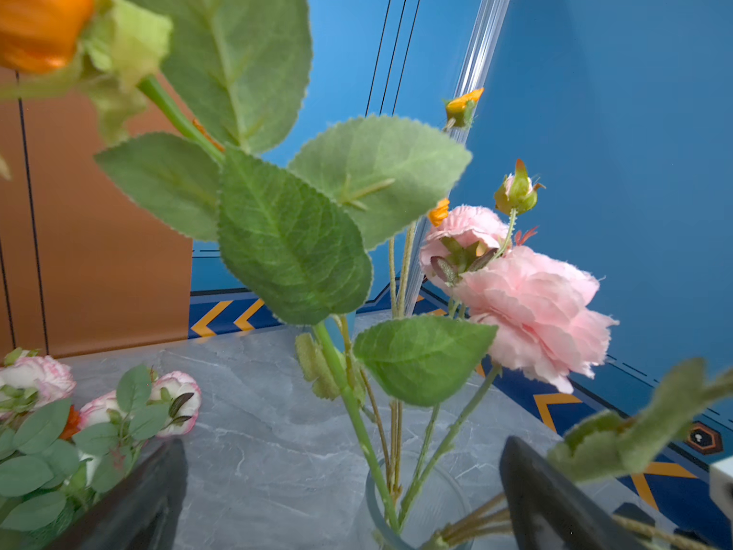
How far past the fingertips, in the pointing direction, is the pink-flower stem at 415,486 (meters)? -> about 0.065 meters
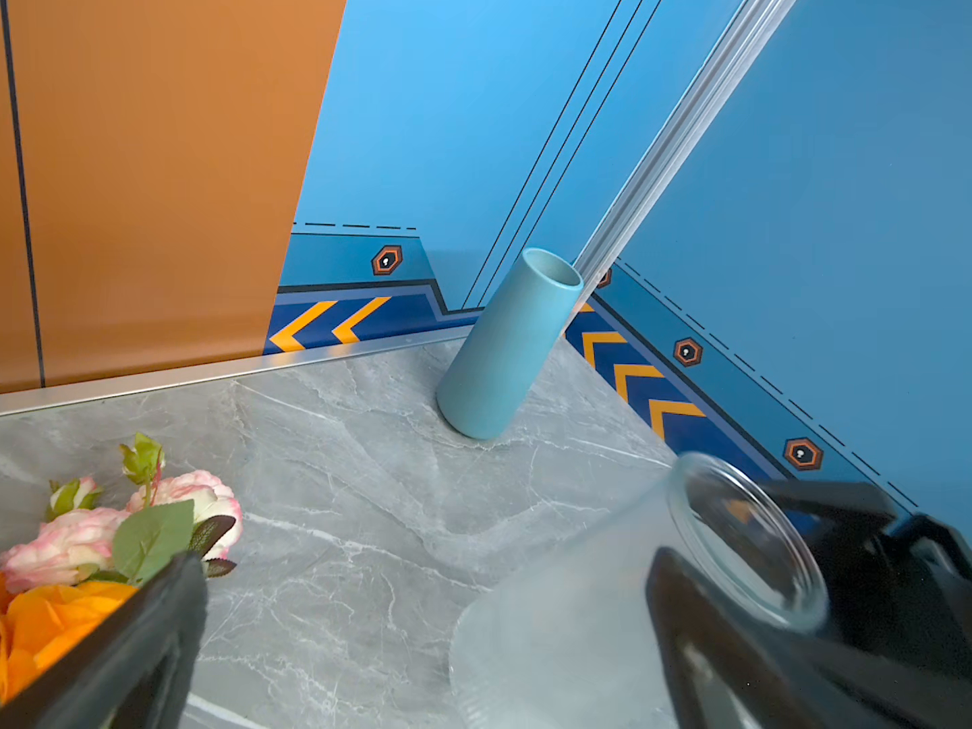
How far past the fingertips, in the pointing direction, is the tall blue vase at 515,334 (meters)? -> about 0.356 meters
